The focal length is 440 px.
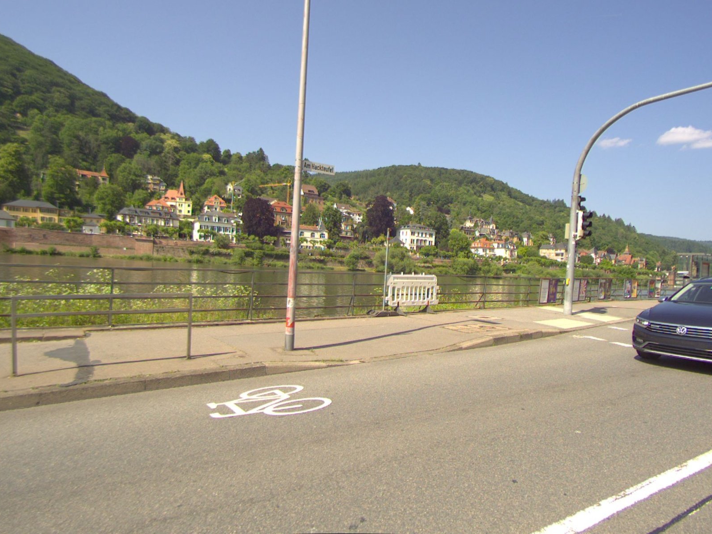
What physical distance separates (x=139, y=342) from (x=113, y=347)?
53 cm

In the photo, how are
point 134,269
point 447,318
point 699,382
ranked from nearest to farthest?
point 699,382, point 134,269, point 447,318

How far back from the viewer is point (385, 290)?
11562mm

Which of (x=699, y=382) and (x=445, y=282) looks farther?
(x=445, y=282)

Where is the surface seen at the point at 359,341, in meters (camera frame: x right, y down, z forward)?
(0.06, 1.32, 8.03)

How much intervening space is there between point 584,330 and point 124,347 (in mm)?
10265

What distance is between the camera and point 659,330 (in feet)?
24.6

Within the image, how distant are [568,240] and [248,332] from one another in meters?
11.2

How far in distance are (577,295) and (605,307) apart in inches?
95.1

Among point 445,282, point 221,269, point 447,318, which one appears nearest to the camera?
point 221,269

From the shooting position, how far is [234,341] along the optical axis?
281 inches

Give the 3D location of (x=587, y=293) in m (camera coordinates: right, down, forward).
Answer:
(10.30, 1.11, 19.75)

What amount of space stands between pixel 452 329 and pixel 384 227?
3.33 m

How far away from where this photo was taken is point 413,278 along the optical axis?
12.3m

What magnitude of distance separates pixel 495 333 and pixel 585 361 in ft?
6.43

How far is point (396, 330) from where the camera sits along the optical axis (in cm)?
919

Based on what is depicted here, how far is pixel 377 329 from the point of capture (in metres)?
9.18

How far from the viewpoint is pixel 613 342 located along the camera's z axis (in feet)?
31.5

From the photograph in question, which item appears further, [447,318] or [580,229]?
[580,229]

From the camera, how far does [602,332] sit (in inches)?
430

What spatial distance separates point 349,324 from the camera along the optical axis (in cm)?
951

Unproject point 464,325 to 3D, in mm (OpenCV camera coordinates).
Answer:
(2453, 1264, 9982)

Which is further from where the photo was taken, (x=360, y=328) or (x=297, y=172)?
(x=360, y=328)
